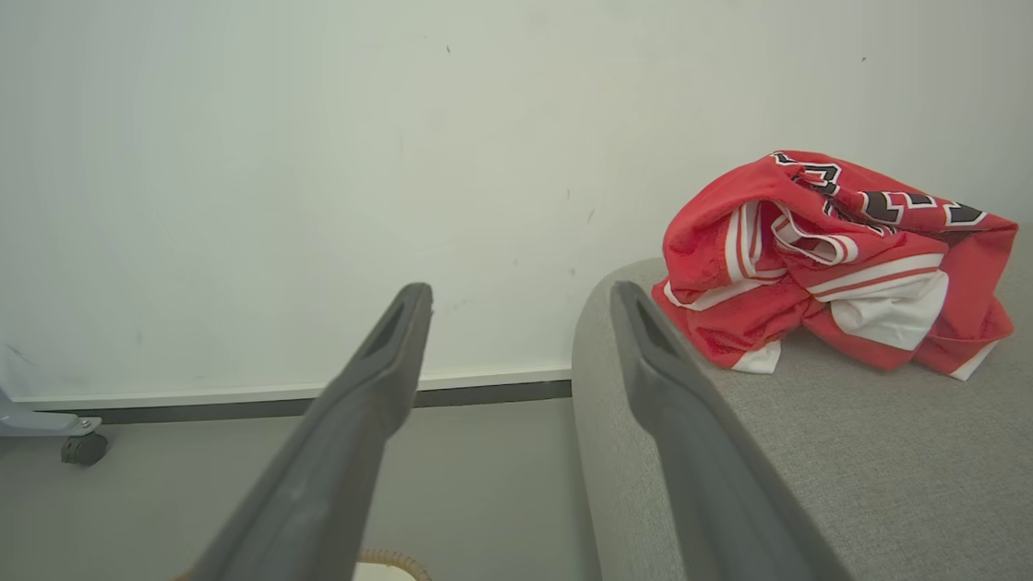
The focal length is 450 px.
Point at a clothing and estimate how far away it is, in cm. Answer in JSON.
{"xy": [832, 262], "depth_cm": 28.6}
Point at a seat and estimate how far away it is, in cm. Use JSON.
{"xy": [915, 469], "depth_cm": 24.8}
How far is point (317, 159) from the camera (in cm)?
63.4
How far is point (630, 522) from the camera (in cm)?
31.9
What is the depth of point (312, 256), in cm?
69.5
